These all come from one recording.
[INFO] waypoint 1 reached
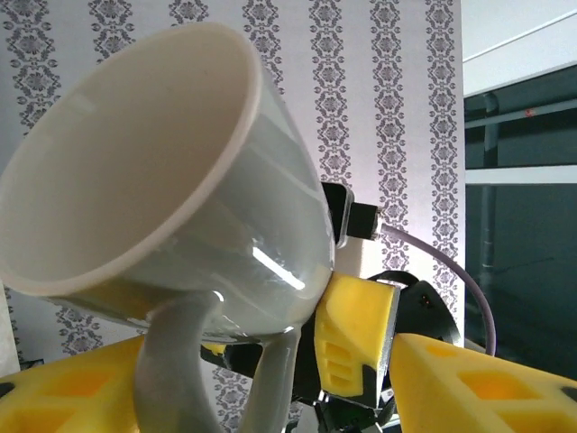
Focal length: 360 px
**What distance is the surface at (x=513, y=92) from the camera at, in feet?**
6.9

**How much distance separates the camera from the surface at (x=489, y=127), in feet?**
7.5

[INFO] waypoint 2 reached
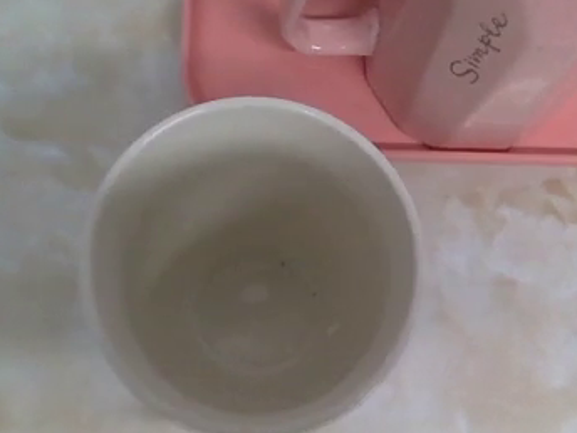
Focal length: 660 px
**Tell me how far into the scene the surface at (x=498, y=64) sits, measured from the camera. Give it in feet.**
0.7

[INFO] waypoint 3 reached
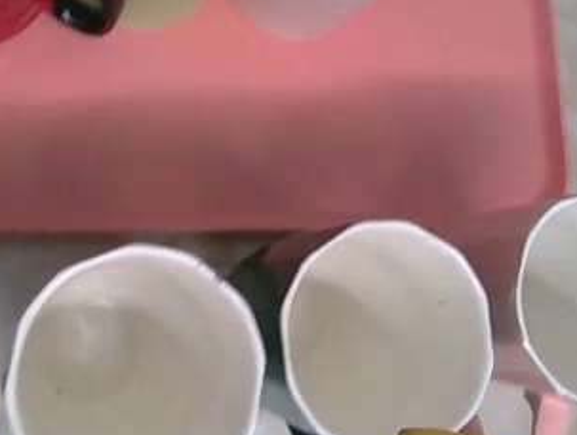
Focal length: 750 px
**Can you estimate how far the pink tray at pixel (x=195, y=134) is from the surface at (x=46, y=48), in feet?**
0.3

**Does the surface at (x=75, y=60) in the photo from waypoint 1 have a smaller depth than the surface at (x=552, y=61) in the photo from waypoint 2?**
no

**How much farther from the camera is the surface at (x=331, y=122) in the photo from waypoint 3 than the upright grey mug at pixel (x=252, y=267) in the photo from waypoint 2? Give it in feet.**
0.5

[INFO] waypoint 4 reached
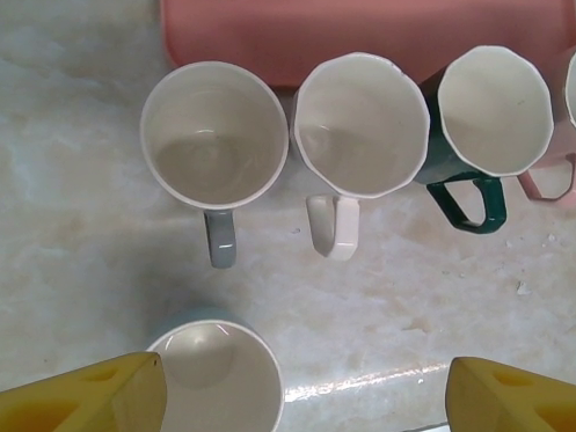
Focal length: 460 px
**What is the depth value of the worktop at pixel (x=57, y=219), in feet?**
1.1

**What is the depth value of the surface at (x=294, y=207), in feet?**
1.2

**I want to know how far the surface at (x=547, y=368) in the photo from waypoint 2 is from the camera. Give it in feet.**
0.8

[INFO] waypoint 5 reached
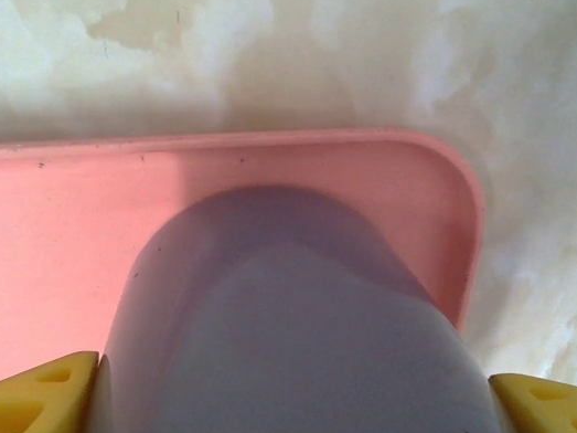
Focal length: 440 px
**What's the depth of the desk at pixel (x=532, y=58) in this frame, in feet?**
0.4

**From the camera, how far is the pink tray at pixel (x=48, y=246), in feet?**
0.4

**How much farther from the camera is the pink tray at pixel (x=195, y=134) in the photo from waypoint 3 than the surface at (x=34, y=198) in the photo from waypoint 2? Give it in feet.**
0.3

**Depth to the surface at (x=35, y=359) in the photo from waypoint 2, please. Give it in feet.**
0.8

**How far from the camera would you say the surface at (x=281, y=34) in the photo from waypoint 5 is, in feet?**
0.3

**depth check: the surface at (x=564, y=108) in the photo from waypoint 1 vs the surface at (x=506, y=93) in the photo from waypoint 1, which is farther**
surface at (x=506, y=93) in the photo from waypoint 1

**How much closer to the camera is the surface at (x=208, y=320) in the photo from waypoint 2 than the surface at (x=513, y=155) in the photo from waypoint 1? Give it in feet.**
6.3

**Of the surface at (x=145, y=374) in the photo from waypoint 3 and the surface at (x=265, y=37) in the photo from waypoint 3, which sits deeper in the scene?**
surface at (x=265, y=37) in the photo from waypoint 3

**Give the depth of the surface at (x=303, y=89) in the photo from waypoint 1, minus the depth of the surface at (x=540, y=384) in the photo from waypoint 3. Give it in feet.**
1.4

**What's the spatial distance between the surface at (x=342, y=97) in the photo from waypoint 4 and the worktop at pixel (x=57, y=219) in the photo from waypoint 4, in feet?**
0.7

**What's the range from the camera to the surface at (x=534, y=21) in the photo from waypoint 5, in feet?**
0.4

